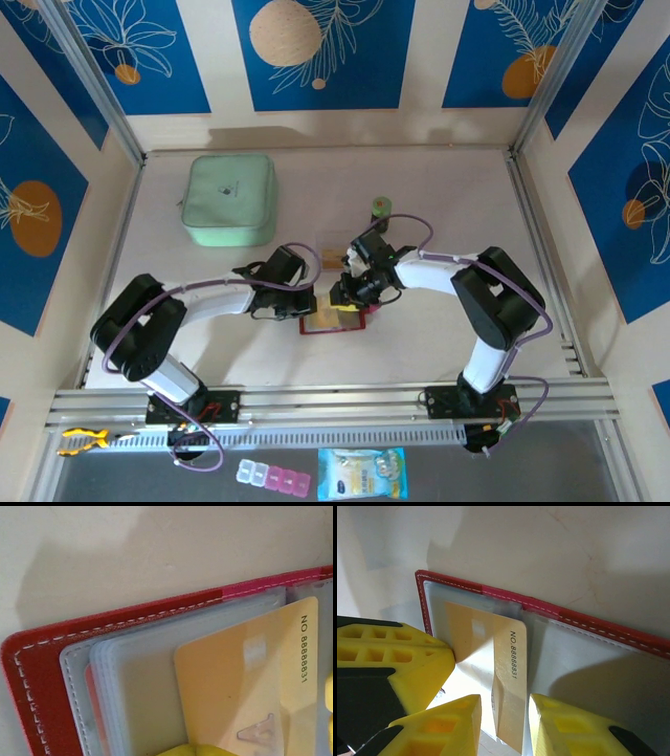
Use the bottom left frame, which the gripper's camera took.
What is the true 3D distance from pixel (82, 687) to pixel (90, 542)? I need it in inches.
1.3 inches.
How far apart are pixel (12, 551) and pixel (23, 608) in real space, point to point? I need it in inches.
0.5 inches.
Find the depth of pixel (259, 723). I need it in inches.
4.1 inches.
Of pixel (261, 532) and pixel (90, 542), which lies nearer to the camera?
Pixel (90, 542).
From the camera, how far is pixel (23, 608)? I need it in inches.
2.9 inches.
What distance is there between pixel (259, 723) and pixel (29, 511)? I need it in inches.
3.5 inches.
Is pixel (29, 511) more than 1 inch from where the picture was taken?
Yep.
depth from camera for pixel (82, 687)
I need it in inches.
3.0 inches.
